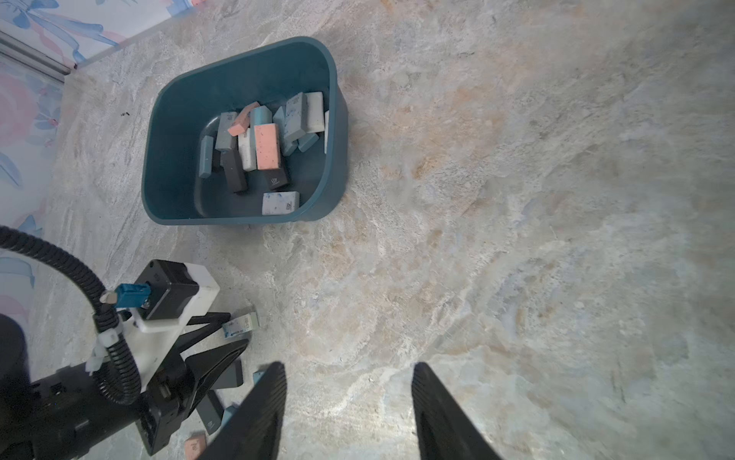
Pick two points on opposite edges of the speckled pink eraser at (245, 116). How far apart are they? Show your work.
Real size ≈ 4.9 cm
Edge pixels: (233, 135), (256, 101)
Apparent size = √((256 − 233)² + (135 − 101)²) = 41 px
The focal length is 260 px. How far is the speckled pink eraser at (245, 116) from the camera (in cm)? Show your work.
Depth = focal length × real size ÷ apparent size = 260 × 4.9 ÷ 41 = 31.1 cm
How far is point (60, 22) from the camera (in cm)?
47.2
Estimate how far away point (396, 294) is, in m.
0.245
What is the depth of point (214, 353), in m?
0.247
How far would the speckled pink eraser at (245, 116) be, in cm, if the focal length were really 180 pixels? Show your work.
Depth = focal length × real size ÷ apparent size = 180 × 4.9 ÷ 41 = 21.5 cm
